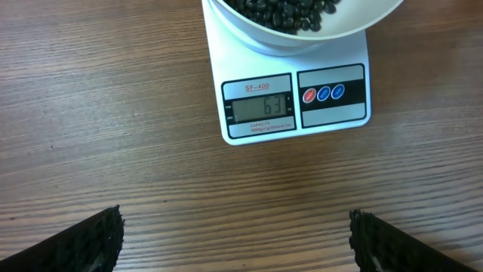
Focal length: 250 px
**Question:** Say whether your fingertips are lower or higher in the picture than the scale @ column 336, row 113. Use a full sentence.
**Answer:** The fingertips are lower in the picture.

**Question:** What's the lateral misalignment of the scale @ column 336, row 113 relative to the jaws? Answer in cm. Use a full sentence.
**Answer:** I need to move sideways to line up with the scale @ column 336, row 113, and the move is 9.4 cm to the right.

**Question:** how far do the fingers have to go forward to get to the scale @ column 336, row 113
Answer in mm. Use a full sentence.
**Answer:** The fingertips would draw even with the scale @ column 336, row 113 after a forward move of 159 mm.

